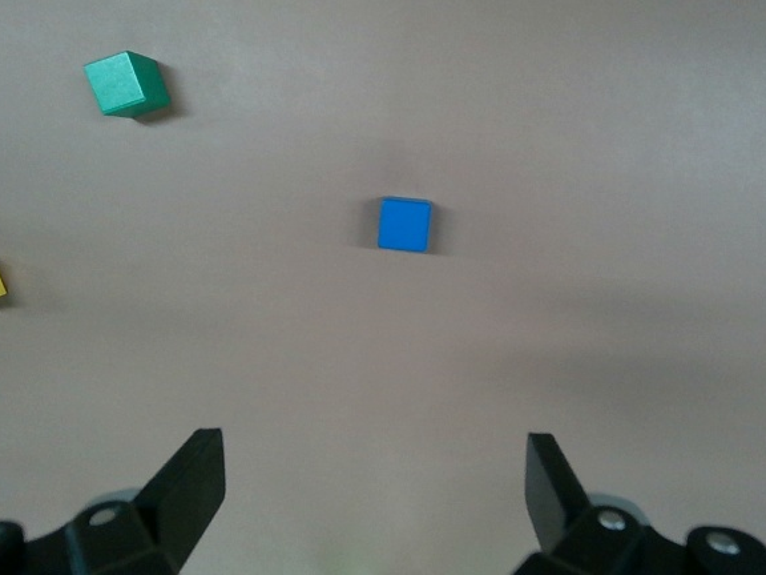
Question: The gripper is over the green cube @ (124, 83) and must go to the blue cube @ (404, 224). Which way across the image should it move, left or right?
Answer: Right

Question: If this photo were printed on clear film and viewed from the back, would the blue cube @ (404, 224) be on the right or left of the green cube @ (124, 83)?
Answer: Left

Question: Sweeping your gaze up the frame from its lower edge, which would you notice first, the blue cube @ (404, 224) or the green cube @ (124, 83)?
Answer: The blue cube

